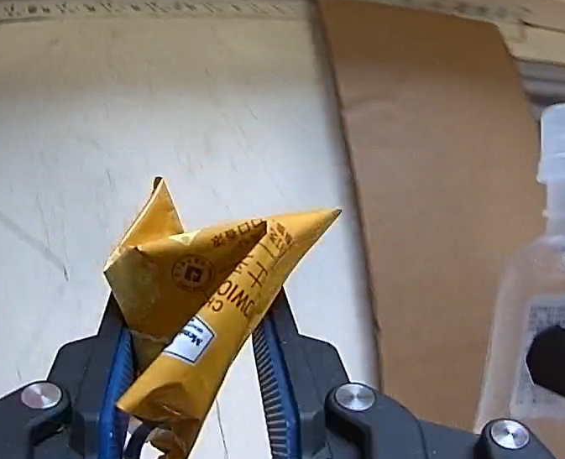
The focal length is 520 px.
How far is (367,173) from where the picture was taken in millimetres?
301

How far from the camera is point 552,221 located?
158 millimetres

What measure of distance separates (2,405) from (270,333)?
5.5 cm

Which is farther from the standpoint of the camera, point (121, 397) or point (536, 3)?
point (536, 3)

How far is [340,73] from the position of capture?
319 millimetres

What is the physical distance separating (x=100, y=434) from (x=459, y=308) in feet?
0.83

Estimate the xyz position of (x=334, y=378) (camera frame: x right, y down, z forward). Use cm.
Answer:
(1.1, 2.9, 9.8)

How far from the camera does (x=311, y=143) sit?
30.9 centimetres

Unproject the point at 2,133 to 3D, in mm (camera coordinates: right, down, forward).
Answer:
(-158, -53, 260)

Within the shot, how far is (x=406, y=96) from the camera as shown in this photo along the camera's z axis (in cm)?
33.0

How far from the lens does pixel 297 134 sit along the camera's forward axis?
308 millimetres

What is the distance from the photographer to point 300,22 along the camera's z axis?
13.30 inches

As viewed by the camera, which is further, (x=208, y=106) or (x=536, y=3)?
(x=536, y=3)

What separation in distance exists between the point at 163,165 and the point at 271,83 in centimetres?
9.0

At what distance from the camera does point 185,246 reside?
0.10 meters

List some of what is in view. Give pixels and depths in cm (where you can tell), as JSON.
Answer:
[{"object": "crumpled yellow wrapper", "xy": [203, 286], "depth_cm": 10.3}, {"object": "white counter", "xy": [39, 206], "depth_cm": 25.5}, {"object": "bottle", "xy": [564, 282]}]

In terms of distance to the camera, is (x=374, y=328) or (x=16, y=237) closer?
(x=16, y=237)
